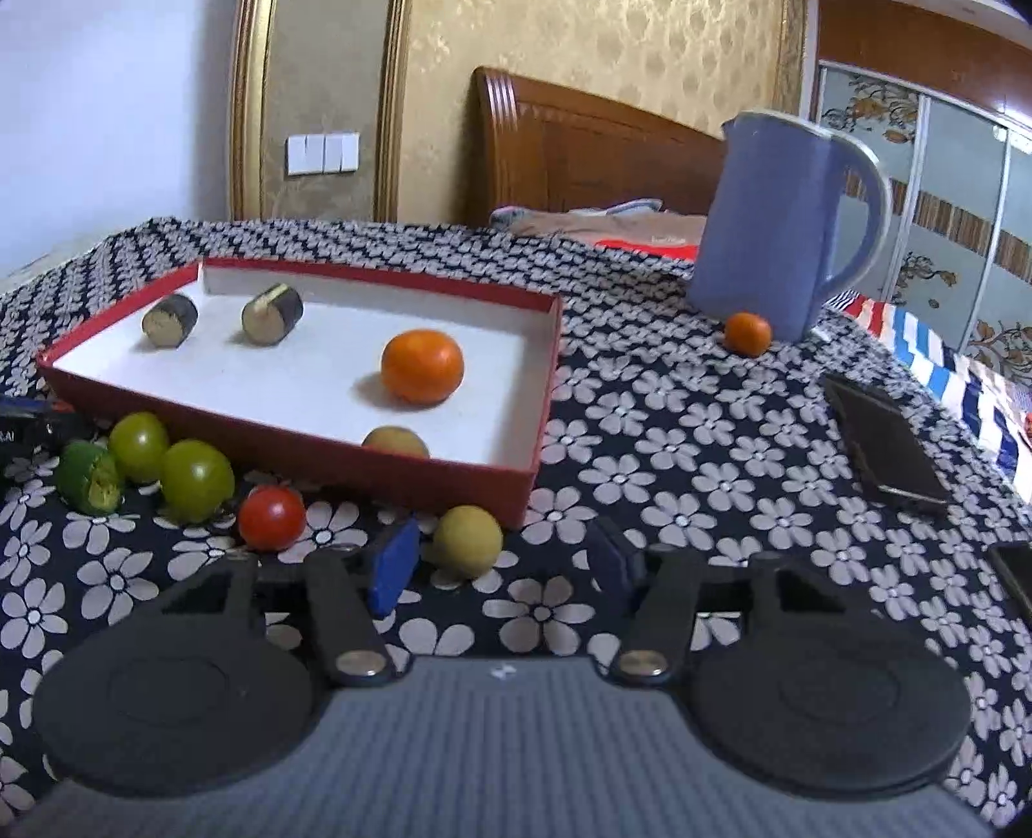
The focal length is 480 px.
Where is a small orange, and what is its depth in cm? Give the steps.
Location: (420, 361)
Endpoints: (380, 366), (464, 366)
Apparent span = 464 - 380 = 84 px
Real span: about 4.5 cm
Distance = focal length * real span / apparent span = 480 * 4.5 / 84 = 25.7 cm
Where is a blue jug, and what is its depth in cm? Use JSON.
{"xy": [768, 236], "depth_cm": 40.5}
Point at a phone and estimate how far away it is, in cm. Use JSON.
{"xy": [890, 461], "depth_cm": 24.6}
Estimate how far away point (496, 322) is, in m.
0.345
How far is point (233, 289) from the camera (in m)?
0.365
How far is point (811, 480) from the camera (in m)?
0.238
